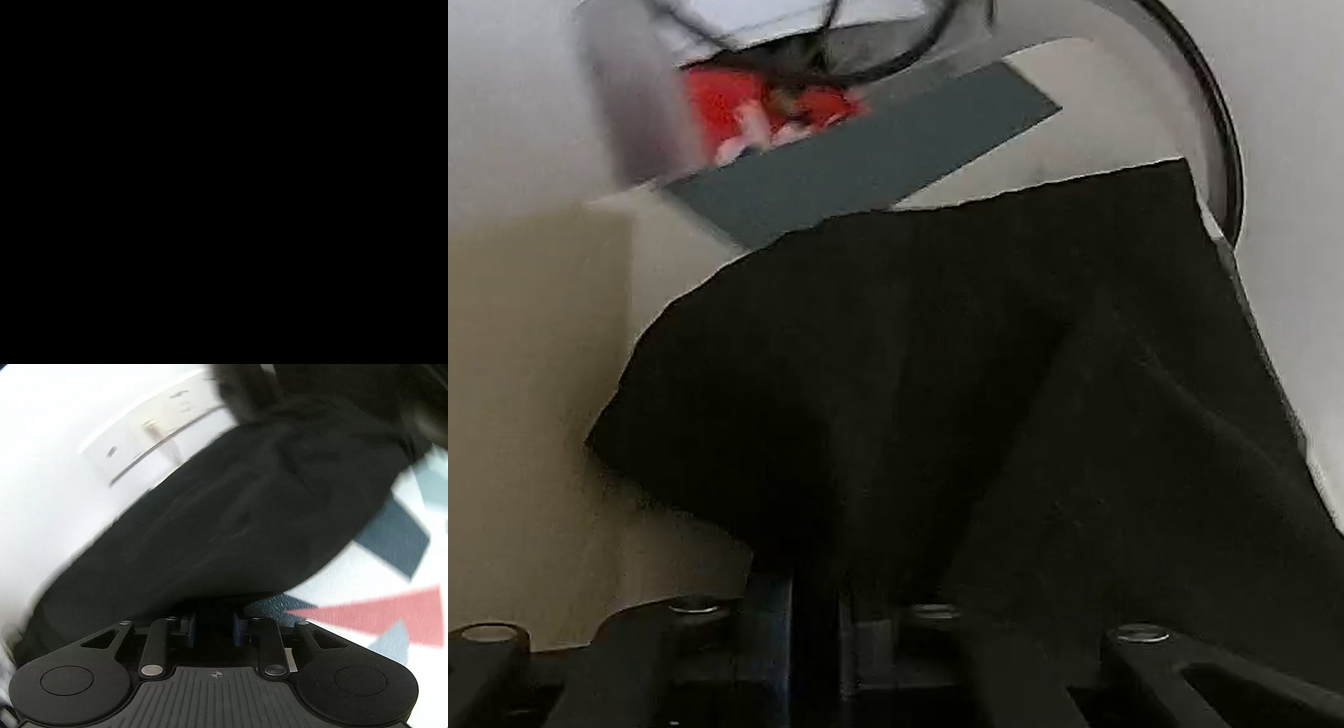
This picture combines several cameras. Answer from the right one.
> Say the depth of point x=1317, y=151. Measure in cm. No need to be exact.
33 cm or so.
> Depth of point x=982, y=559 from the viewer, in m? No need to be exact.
The depth is 0.17 m.
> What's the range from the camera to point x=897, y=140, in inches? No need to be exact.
Somewhere near 11 in.
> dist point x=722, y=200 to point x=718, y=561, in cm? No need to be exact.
I get 9 cm.
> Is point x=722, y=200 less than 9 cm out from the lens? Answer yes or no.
No
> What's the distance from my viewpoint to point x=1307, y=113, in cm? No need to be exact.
The depth is 32 cm.
